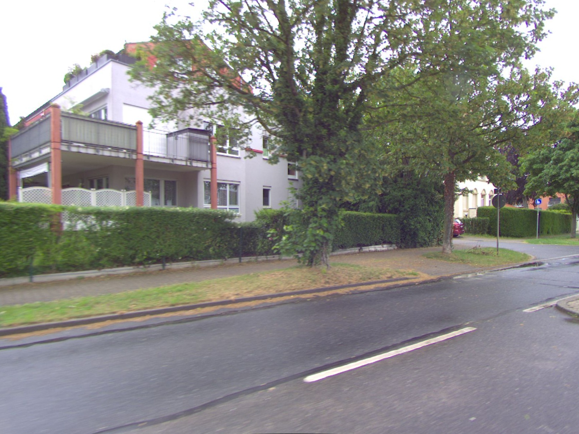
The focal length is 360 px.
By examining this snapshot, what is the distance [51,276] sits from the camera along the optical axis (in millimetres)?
8304

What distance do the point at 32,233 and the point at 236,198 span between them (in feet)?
34.5

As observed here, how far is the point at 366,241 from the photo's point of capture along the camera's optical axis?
1652cm

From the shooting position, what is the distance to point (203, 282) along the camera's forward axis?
308 inches

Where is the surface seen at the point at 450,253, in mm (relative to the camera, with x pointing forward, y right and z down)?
(14067, 6426, 1410)

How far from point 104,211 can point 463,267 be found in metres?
10.8

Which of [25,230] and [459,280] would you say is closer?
[25,230]

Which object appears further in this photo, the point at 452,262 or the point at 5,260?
the point at 452,262

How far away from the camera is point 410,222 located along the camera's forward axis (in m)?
17.9

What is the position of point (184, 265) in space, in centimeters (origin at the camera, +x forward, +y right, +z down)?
(1022, -299, 133)

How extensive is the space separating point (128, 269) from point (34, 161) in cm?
862

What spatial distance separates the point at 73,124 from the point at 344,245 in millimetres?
10883

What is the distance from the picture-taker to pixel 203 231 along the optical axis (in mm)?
10890

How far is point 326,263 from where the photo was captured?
947 centimetres

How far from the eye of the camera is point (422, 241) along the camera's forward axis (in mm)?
19289

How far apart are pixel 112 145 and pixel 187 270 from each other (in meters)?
5.94

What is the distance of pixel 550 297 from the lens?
6870 mm

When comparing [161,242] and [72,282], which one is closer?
[72,282]

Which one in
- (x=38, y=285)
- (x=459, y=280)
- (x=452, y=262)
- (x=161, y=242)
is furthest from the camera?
(x=452, y=262)

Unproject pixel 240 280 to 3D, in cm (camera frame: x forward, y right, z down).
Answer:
(803, -111, 137)

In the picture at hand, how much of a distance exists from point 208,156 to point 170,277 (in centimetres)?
893

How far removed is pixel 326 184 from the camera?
30.1ft

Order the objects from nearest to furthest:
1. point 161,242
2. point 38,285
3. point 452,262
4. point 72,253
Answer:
point 38,285
point 72,253
point 161,242
point 452,262
